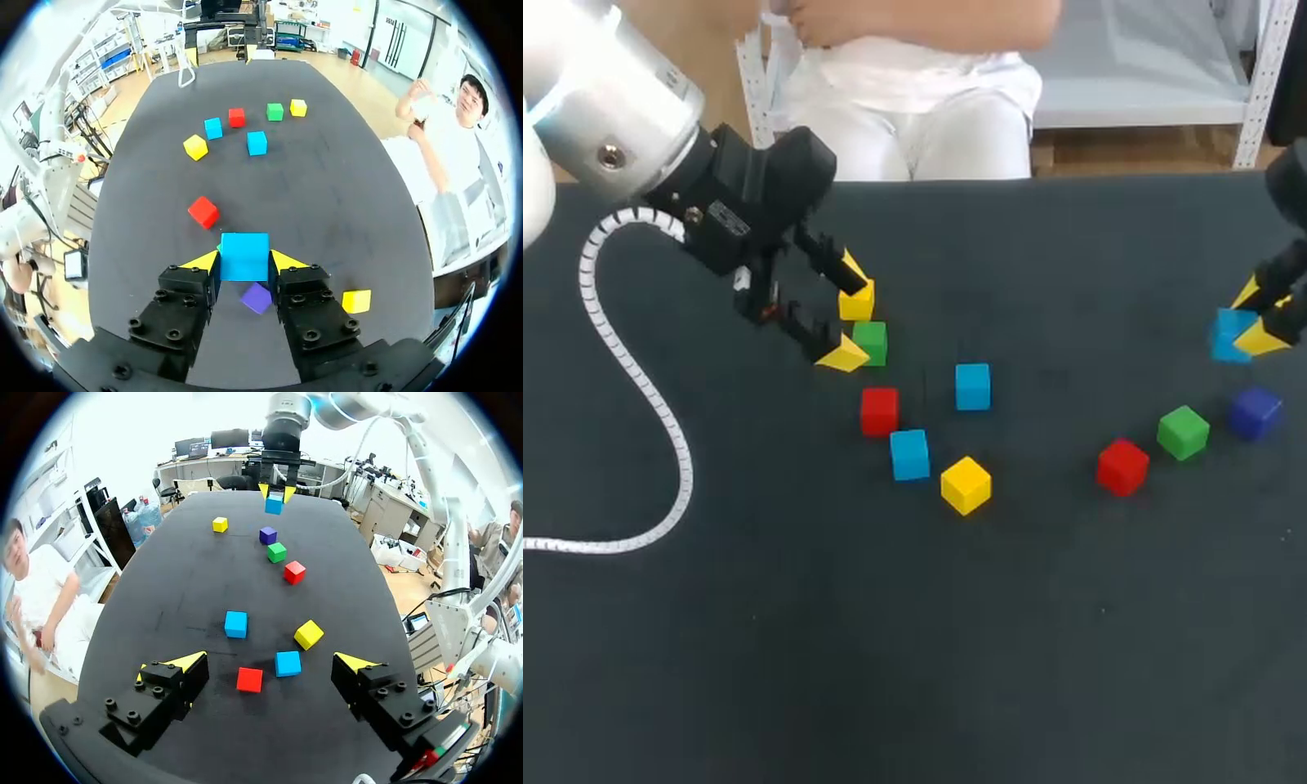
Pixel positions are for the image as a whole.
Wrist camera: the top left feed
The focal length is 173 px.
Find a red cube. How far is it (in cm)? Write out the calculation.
Position in the image: (203, 212)
Opposite edges: (196, 221), (213, 203)
Span in pixels = sqrt((213 - 196)^2 + (221 - 203)^2) = 25 px
Actual span: about 3.3 cm
Distance from the camera = focal length * actual span / span in pixels = 173 * 3.3 / 25 = 22.8 cm
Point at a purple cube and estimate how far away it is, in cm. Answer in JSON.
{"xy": [255, 298], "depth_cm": 16.7}
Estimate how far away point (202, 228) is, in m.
0.243
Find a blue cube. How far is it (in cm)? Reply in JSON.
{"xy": [243, 254], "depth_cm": 9.4}
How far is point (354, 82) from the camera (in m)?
2.193
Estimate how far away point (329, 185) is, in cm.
27.7
